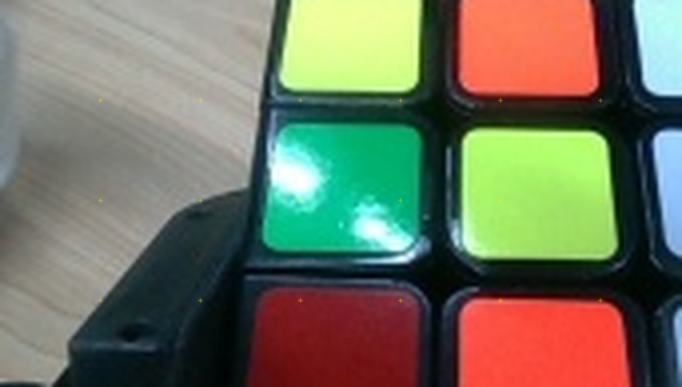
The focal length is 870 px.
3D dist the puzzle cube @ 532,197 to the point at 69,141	19.8 centimetres
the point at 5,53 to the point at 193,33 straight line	7.8 centimetres
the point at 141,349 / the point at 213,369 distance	1.0 centimetres
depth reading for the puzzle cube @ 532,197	7.1 centimetres
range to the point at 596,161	7.3 centimetres
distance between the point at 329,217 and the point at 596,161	2.3 centimetres
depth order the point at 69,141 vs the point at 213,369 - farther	the point at 69,141
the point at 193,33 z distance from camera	26.7 centimetres
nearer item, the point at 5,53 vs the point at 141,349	the point at 141,349
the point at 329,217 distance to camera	7.3 centimetres
